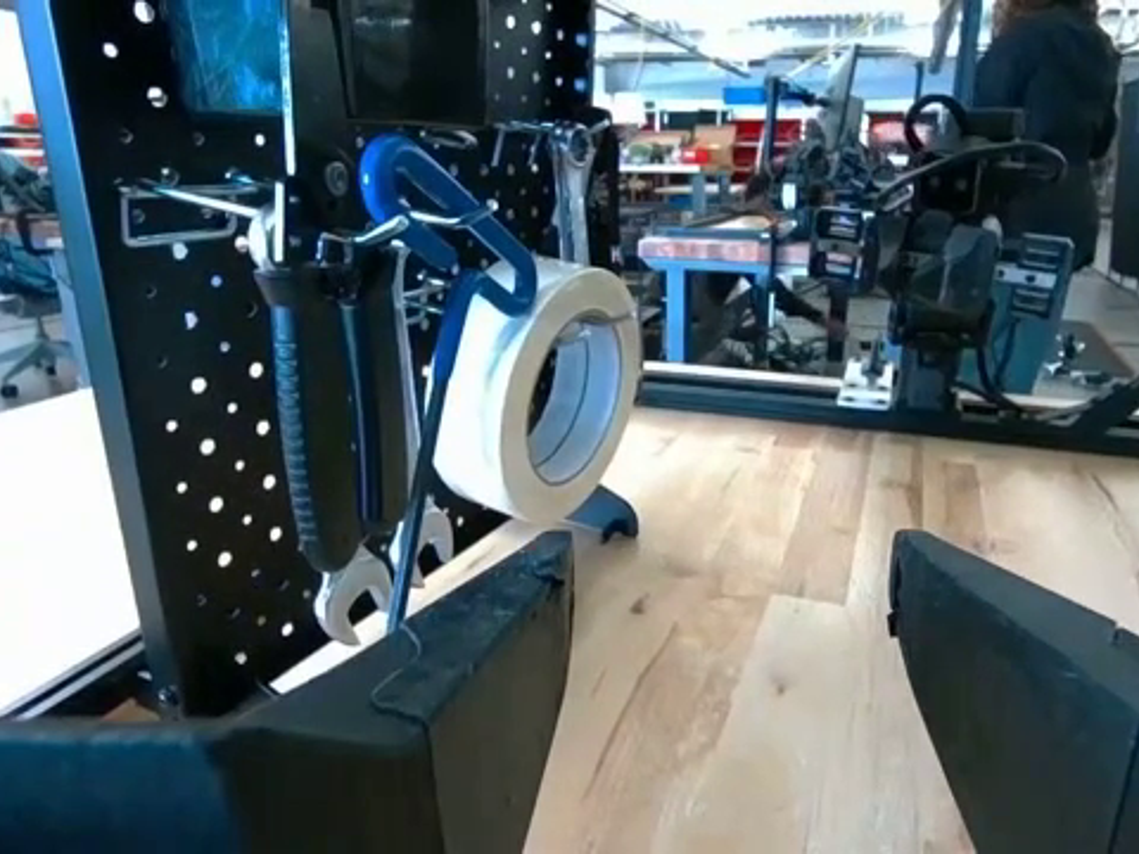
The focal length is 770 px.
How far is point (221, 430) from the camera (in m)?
0.302
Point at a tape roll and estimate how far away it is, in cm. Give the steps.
Pixel: (523, 459)
Endpoints: (511, 514), (574, 263)
Size in the image = √((574 − 511)² + (514 − 263)²) = 259 px
Physical size ≈ 10.7 cm
Distance from the camera = focal length × physical size / size in the image = 770 × 10.7 / 259 = 31.8 cm
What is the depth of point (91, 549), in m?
0.503
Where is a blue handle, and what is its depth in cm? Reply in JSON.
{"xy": [397, 162], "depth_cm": 21.3}
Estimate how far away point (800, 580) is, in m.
0.476
